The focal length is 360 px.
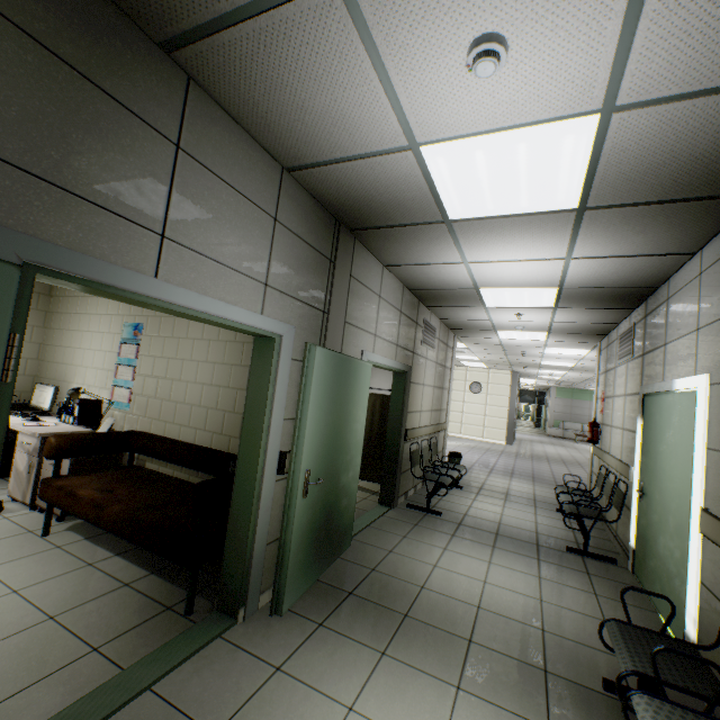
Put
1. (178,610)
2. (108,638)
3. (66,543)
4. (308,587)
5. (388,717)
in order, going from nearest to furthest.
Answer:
(388,717) < (108,638) < (178,610) < (308,587) < (66,543)

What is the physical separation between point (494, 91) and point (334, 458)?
2.87m

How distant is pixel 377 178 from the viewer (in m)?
2.62

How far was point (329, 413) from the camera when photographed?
10.3ft

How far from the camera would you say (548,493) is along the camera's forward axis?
25.1ft

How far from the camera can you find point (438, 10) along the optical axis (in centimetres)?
143

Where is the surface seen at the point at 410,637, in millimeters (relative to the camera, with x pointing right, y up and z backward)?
(367, -2033, -2639)

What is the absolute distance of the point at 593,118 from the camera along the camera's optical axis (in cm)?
186

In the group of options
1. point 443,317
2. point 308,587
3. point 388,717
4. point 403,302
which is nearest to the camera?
point 388,717

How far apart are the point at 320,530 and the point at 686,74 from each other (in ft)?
11.9

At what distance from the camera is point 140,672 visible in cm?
204

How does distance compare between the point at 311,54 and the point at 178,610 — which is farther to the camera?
the point at 178,610

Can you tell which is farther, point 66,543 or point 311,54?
point 66,543

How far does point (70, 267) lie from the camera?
4.83 feet

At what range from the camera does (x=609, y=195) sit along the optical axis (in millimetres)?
2490

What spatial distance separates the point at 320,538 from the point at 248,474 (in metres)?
1.01

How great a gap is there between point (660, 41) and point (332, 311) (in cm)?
258

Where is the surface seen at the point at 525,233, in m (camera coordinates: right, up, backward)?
(1.47, 1.12, -3.18)

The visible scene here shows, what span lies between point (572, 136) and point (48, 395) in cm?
638

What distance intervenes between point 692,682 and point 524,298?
418 cm

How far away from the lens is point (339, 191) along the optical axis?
9.39ft

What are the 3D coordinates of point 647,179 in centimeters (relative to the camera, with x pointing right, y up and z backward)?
(182, 114, -228)
